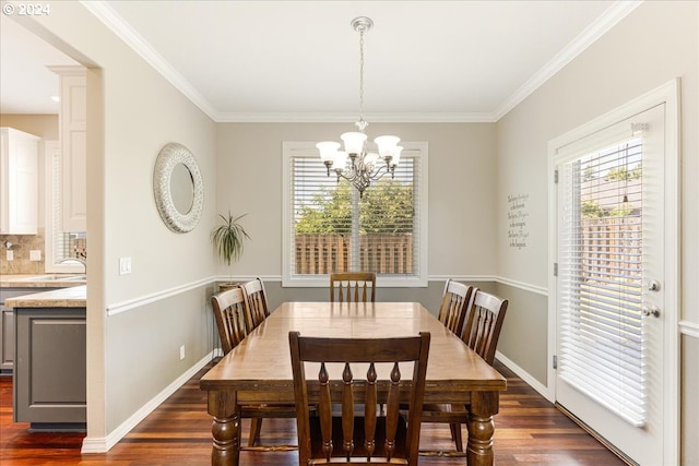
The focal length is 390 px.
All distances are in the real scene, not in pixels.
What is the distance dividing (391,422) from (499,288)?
130 inches

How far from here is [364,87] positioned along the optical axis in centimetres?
358

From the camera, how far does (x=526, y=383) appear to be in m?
3.50

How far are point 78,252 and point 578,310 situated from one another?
15.2 feet

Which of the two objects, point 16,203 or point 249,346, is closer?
point 249,346

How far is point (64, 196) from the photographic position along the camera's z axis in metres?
2.67

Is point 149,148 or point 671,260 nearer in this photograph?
point 671,260

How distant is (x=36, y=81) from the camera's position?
11.3 ft

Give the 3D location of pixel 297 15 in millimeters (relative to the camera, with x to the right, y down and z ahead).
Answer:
(-326, -1365, 2422)

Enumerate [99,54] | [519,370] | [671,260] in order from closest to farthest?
[671,260]
[99,54]
[519,370]

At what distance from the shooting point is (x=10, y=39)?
273 centimetres

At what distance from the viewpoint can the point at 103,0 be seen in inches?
89.2

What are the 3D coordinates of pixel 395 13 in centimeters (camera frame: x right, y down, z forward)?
(29, -137, 240)

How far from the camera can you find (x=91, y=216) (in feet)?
7.88

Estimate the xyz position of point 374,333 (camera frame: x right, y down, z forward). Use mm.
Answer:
(141, 575, 2207)

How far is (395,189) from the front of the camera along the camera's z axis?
441 cm

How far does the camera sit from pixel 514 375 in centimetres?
371

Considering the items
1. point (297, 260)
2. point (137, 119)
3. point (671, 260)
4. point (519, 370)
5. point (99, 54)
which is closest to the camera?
point (671, 260)

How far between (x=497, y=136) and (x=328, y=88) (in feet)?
6.62

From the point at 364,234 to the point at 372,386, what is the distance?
3157 mm

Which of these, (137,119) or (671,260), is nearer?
(671,260)

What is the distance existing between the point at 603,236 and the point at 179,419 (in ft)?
10.4

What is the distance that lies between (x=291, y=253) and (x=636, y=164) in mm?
3242
